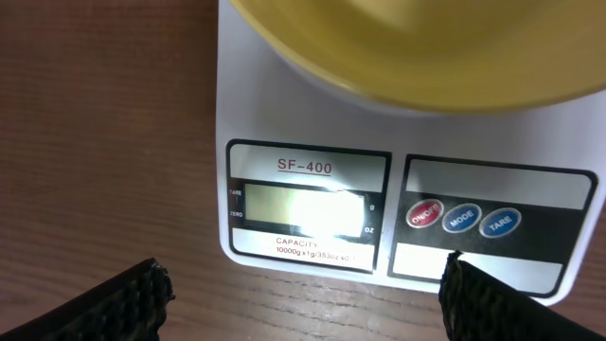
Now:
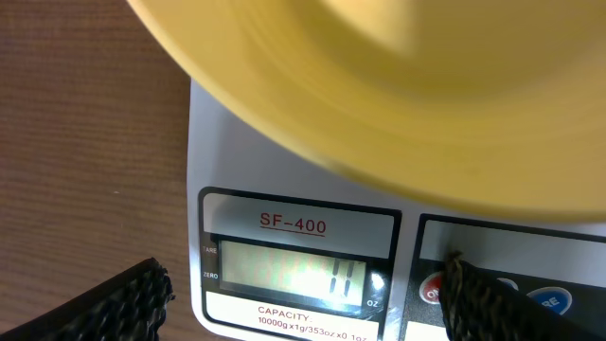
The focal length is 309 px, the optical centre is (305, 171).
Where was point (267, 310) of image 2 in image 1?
[283, 240]
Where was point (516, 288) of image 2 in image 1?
[480, 211]
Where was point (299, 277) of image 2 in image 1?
[310, 211]
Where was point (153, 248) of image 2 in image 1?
[181, 200]
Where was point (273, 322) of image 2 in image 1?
[288, 250]
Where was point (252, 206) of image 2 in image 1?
[271, 154]
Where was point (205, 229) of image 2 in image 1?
[232, 175]
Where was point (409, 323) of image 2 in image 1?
[398, 244]
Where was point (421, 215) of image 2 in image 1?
[407, 155]
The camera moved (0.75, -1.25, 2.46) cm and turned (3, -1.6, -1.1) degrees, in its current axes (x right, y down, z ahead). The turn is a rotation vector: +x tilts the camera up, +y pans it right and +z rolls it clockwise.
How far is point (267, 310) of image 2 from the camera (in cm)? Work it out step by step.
Match in image 1: (283, 240)
Lens distortion: small
Without the rotation = (283, 240) rotated by (-3, 1.6, 1.1) degrees = (290, 257)
Disparity in y = 257 − 310 = -53 px
Pixels from centre = 257 − 171 = 86 px
Depth = (focal length × move down − pixels from centre × move ahead) ÷ disparity = (309 × (-1.25) − 86 × 2.46) ÷ (-53) = (-386.25 − 211.56) ÷ (-53) = -597.81 ÷ (-53) = 11.3 cm
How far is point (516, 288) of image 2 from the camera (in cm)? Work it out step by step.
Match in image 1: (480, 211)
Lens distortion: small
Without the rotation = (480, 211) rotated by (-3, 1.6, 1.1) degrees = (492, 232)
Disparity in y = 232 − 288 = -56 px
Pixels from centre = 232 − 171 = 61 px
Depth = (focal length × move down − pixels from centre × move ahead) ÷ disparity = (309 × (-1.25) − 61 × 2.46) ÷ (-56) = (-386.25 − 150.06) ÷ (-56) = -536.31 ÷ (-56) = 9.6 cm
